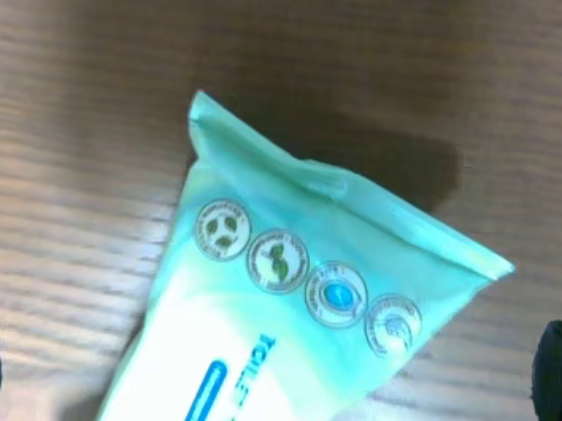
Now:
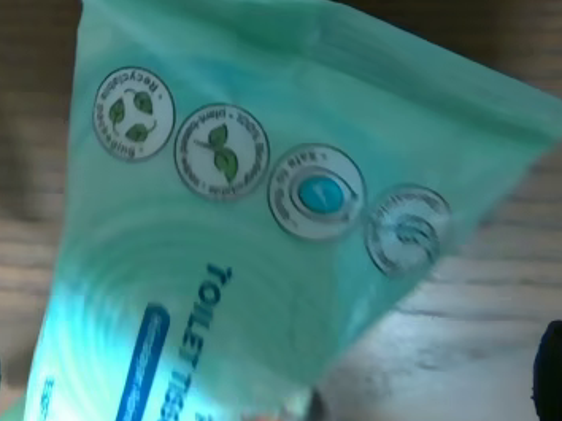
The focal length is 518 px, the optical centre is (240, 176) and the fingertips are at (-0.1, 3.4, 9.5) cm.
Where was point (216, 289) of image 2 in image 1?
[264, 352]
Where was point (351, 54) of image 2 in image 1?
[360, 208]
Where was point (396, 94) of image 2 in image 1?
[387, 236]
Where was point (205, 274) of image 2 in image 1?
[258, 340]
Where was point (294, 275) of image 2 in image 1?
[317, 348]
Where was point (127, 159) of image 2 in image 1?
[214, 258]
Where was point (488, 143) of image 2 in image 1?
[446, 275]
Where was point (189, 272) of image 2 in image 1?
[246, 338]
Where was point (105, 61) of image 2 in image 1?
[207, 193]
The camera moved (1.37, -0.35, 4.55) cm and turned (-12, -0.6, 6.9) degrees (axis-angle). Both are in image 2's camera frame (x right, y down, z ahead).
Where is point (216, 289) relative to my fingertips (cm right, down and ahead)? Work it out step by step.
In image 1: (264, 352)
Lens distortion: small
Corrected for the turn = (264, 352) rotated by (12, 0.6, -6.9) degrees = (282, 234)
Parallax in x = 282 − 216 = 66 px
Pixels from centre = 282 − 240 = 42 px
Depth = (focal length × move right − pixels from centre × move ahead) / parallax = (518 × 1.37 − 42 × 4.55) / 66 = (709.66 − 191.1) / 66 = 518.56 / 66 = 7.9 cm
Right of the camera = (x − centre x) × depth / focal length = (216 − 240) × 7.9 / 518 = -0.4 cm
Down from the camera = (y − centre y) × depth / focal length = (289 − 176) × 7.9 / 518 = 1.7 cm
Offset = (right, down, depth) − fingertips = (-0.4, 1.7, 7.9) − (-0.1, 3.4, 9.5) = (-0.3, -1.7, -1.6) cm
If I closed now, would that point be between the fingertips? no
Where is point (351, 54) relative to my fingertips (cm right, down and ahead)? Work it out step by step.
In image 1: (360, 208)
Lens distortion: small
Corrected for the turn = (360, 208) rotated by (12, 0.6, -6.9) degrees = (364, 84)
Parallax in y = 84 − 54 = 30 px
Pixels from centre = 84 − 176 = -92 px
Depth = (focal length × move down − pixels from centre × move ahead) / parallax = (518 × (-0.35) − (-92) × 4.55) / 30 = (-181.3 − (-418.6)) / 30 = 237.3 / 30 = 7.9 cm
Right of the camera = (x − centre x) × depth / focal length = (351 − 240) × 7.9 / 518 = 1.7 cm
Down from the camera = (y − centre y) × depth / focal length = (54 − 176) × 7.9 / 518 = -1.9 cm
Offset = (right, down, depth) − fingertips = (1.7, -1.9, 7.9) − (-0.1, 3.4, 9.5) = (1.8, -5.3, -1.6) cm
If I closed now, would that point be between the fingertips? no
